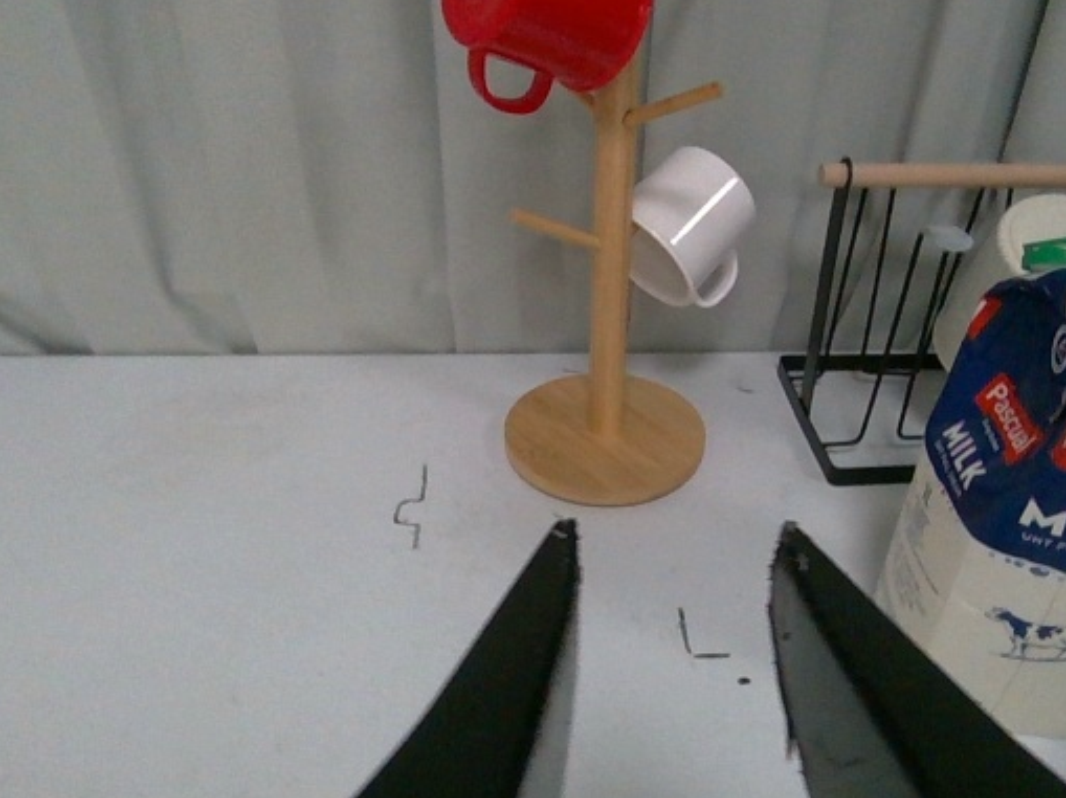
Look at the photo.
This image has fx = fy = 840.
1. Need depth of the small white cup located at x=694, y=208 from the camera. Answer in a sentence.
The camera is separated from the small white cup located at x=694, y=208 by 46 centimetres.
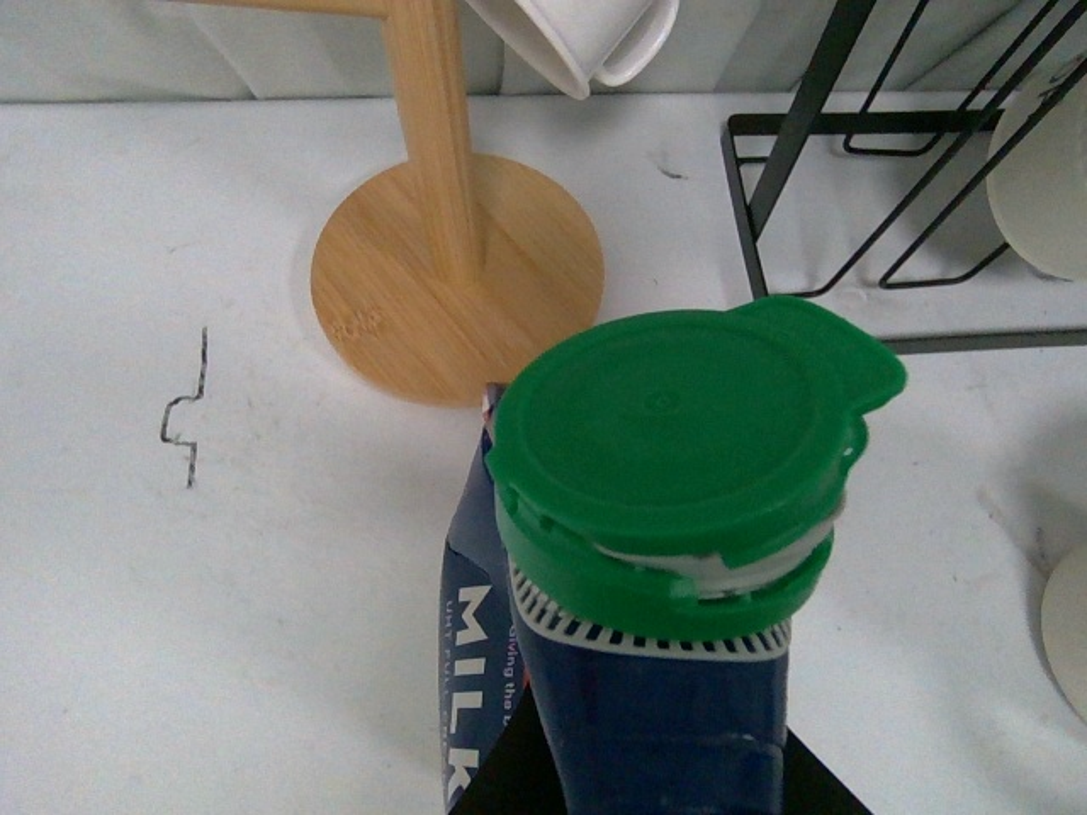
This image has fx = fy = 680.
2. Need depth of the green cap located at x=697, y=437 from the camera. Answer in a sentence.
The camera is separated from the green cap located at x=697, y=437 by 6 centimetres.
